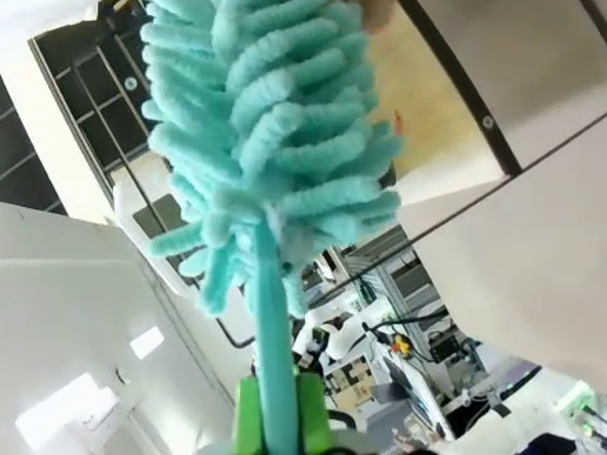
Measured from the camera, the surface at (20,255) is 2.924 metres away.
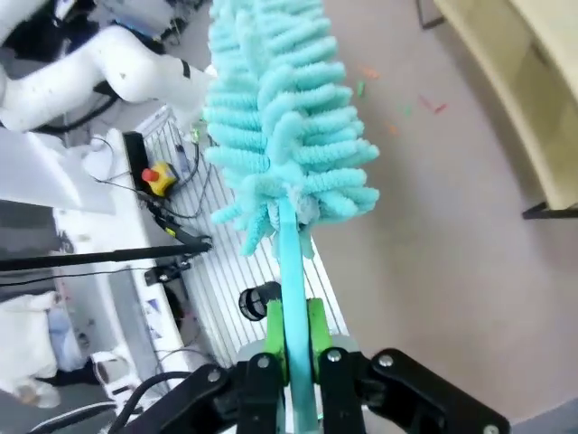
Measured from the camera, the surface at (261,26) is 0.159 metres away.
